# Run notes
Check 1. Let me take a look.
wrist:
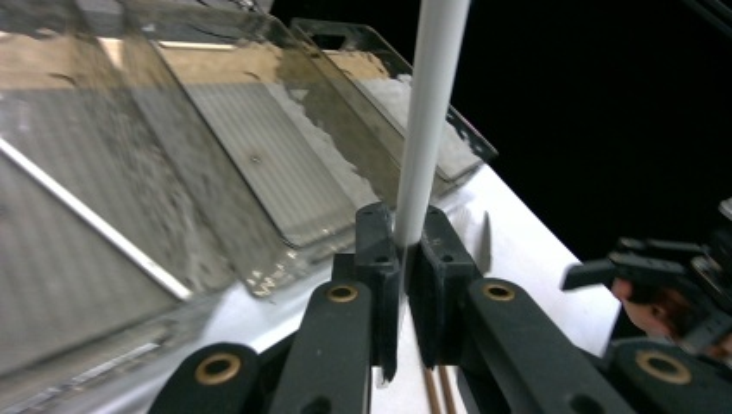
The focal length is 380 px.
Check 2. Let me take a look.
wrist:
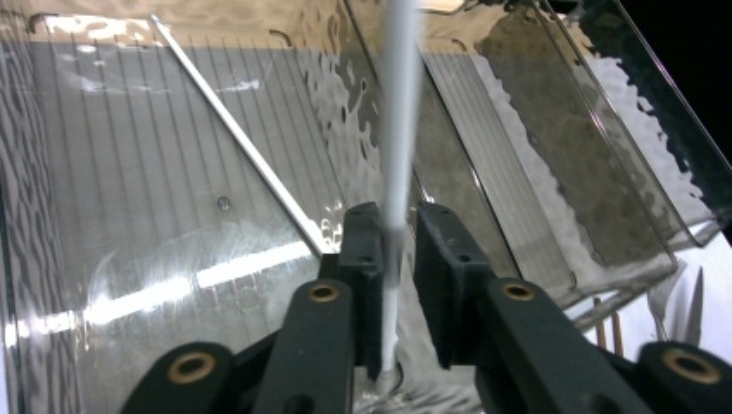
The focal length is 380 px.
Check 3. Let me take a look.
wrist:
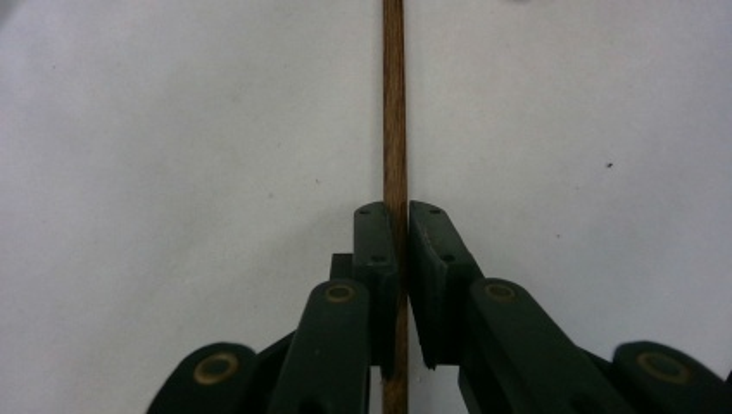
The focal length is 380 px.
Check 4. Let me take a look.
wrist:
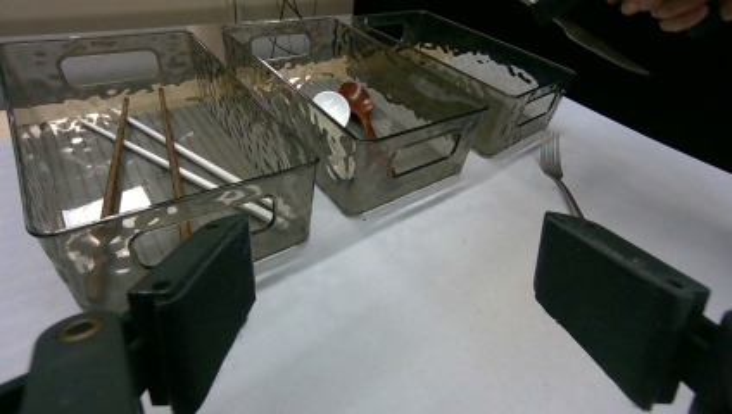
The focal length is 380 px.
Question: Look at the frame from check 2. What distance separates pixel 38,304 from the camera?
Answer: ~127 millimetres

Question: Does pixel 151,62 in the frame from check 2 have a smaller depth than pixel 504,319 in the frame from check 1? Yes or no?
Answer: no

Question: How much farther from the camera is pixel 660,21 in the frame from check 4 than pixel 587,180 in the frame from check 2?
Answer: 53 millimetres

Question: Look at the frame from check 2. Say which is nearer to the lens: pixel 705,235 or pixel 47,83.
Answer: pixel 47,83

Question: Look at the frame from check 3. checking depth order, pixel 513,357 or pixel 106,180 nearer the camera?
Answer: pixel 513,357

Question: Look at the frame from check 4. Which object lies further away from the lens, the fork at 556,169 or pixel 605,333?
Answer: the fork at 556,169

